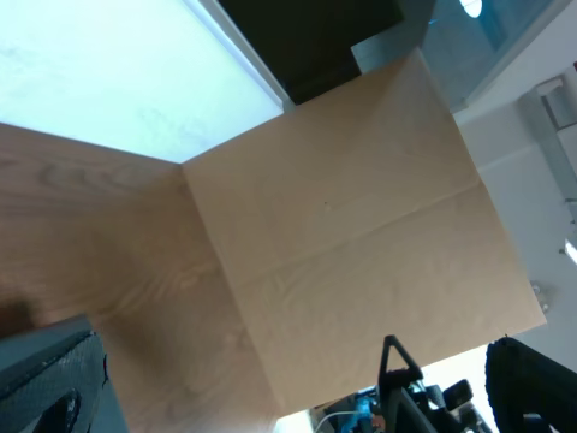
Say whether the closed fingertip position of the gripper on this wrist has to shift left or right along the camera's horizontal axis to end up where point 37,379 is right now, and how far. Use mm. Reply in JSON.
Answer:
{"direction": "left", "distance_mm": 48}

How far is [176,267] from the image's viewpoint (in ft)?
3.09

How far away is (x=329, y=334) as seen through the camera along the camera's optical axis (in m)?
1.14

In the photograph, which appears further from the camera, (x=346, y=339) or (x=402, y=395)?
(x=346, y=339)

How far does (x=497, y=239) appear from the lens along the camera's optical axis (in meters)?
1.03

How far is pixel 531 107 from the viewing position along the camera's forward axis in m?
3.20

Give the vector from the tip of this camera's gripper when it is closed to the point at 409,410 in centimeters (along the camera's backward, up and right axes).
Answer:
(-36.8, -20.0, 14.4)

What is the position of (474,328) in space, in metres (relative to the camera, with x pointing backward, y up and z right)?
(-1.053, -0.309, 0.510)

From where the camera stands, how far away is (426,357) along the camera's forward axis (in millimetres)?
1083

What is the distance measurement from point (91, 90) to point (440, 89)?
2.780 feet

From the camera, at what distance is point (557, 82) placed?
293.2 centimetres

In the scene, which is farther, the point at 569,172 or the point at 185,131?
the point at 569,172

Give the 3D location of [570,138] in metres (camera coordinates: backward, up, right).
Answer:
(-2.797, 0.571, 2.078)

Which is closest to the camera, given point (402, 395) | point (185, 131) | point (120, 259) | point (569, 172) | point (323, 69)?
point (402, 395)

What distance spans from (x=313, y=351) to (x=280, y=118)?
69.0 cm

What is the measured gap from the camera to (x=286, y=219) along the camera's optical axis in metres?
1.15

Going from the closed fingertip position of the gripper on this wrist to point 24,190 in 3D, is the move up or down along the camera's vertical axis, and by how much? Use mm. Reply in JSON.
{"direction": "up", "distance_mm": 74}

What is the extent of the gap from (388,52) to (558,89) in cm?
262.4

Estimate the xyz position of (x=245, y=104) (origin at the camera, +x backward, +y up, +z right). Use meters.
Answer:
(-0.969, 0.278, -0.105)

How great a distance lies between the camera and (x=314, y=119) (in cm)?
112.1

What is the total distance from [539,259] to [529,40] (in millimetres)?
2474

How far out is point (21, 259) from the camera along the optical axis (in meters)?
0.56

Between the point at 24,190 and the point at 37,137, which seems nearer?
the point at 24,190

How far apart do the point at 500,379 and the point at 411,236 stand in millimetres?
1032

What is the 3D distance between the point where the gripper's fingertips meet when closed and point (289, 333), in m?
1.11

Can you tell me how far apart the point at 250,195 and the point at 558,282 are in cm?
335.2

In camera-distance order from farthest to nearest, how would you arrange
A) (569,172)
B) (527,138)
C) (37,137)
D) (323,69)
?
1. (527,138)
2. (569,172)
3. (323,69)
4. (37,137)
